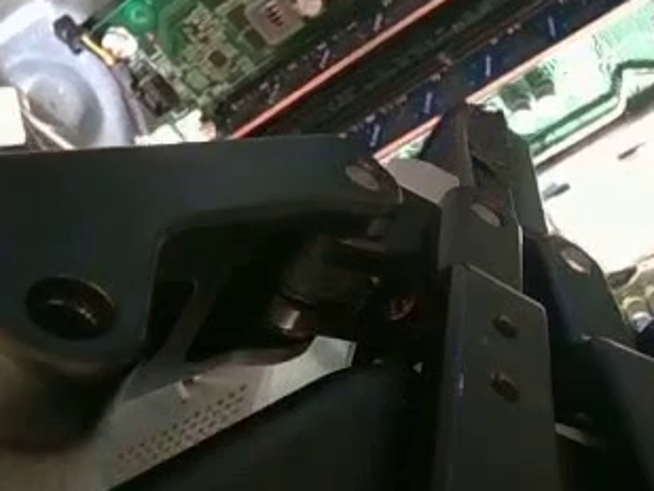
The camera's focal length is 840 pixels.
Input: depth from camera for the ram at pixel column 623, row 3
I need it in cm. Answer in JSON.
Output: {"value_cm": 15.8}
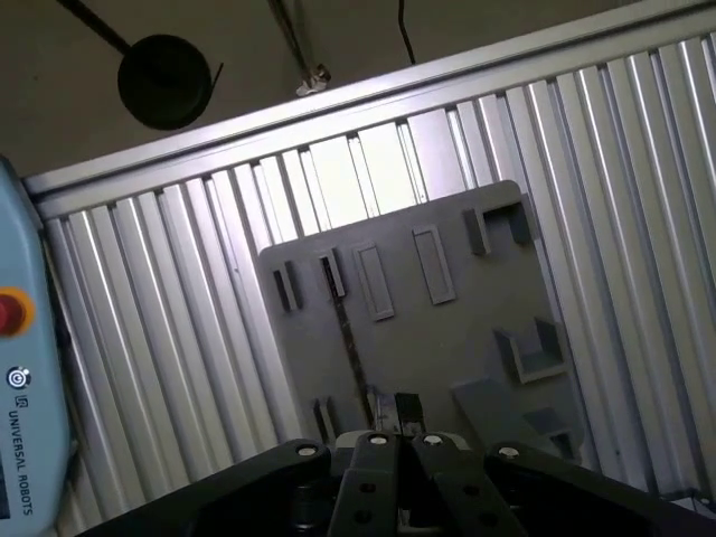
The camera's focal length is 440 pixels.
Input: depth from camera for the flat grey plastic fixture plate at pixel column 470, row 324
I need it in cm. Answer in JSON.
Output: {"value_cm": 33.9}
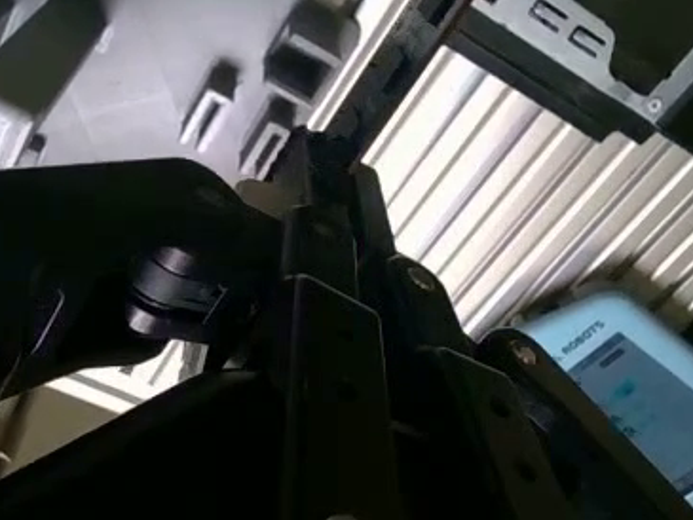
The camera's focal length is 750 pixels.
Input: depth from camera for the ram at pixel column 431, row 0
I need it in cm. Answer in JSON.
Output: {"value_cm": 15.0}
